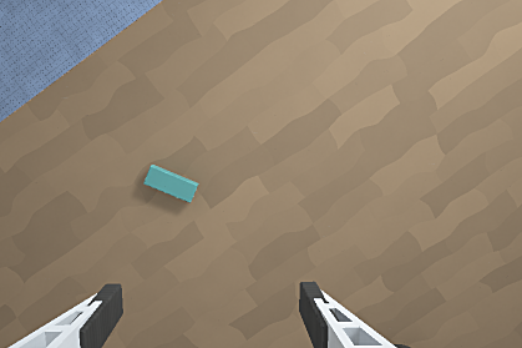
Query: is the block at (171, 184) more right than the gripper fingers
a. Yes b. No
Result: b
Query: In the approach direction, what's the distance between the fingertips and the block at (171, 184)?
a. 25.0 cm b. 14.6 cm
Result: a
